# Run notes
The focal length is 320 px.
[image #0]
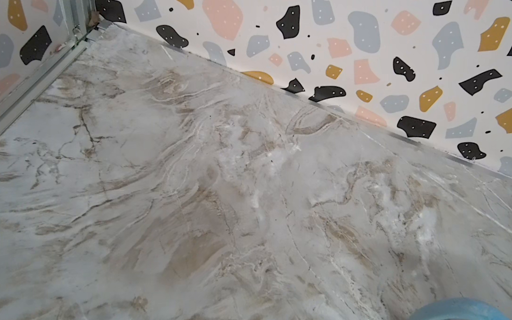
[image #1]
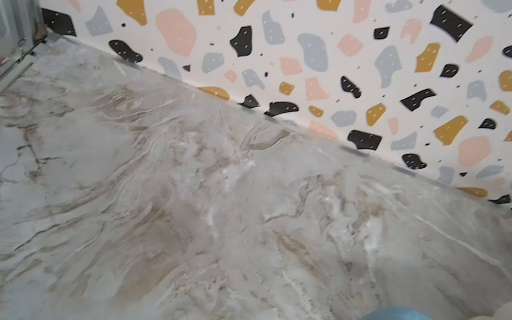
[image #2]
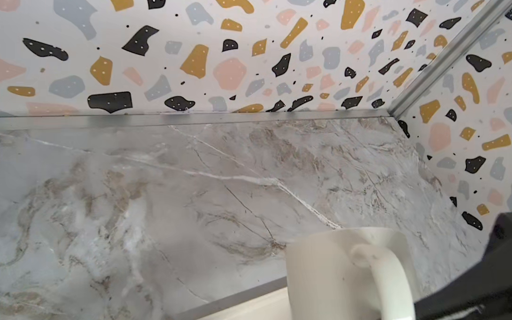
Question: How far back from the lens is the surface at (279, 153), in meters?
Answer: about 0.523 m

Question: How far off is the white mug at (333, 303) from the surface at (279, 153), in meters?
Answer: about 0.360 m

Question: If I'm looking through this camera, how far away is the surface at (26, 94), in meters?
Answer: about 0.372 m

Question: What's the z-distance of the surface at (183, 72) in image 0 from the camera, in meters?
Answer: about 0.431 m

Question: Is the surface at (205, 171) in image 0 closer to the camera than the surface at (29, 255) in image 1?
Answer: no

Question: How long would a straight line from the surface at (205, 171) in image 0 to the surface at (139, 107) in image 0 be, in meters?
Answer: about 0.112 m

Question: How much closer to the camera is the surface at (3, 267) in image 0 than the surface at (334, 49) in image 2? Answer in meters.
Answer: 0.313 m

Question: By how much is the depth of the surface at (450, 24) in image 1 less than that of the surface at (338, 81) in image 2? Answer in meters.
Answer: 0.236 m

